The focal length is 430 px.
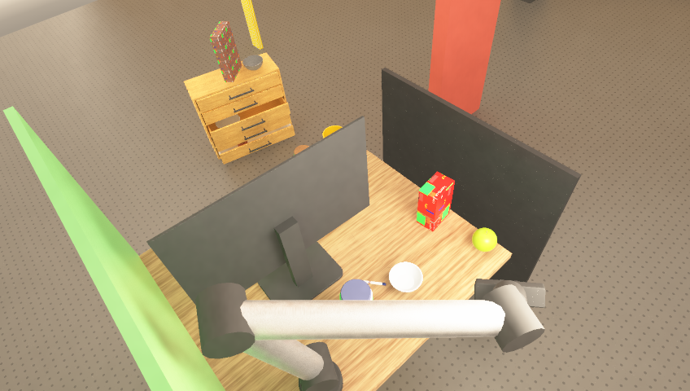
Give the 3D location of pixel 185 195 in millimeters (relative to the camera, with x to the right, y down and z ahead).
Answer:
(-975, -2, 2593)

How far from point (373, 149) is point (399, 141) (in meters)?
0.860

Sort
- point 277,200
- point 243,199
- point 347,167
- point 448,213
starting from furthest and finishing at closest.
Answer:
point 448,213 > point 347,167 > point 277,200 > point 243,199

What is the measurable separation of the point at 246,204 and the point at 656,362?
6.071ft

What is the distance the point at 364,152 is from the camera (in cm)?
110.1

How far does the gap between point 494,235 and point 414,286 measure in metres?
0.278

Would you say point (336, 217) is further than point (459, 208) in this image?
No

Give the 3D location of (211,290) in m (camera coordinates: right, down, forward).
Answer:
(-0.215, 0.152, 0.684)

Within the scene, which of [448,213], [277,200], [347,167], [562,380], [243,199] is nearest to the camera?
[243,199]

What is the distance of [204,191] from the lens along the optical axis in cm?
259.7

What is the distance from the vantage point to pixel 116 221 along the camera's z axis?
8.198 feet

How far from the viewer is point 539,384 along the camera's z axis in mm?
1749

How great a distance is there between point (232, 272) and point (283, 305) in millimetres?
391

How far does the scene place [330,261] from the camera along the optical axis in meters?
1.281

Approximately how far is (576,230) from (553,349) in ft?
2.245

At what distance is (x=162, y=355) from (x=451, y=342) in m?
1.546

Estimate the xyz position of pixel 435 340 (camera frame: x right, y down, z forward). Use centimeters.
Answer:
(40.5, 64.9, 189.9)

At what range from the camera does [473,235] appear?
4.123 ft

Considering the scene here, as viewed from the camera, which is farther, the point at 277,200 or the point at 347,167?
the point at 347,167

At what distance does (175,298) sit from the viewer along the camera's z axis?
49.40 inches

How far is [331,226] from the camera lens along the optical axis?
120.6 cm

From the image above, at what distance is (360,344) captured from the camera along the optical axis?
3.680 ft
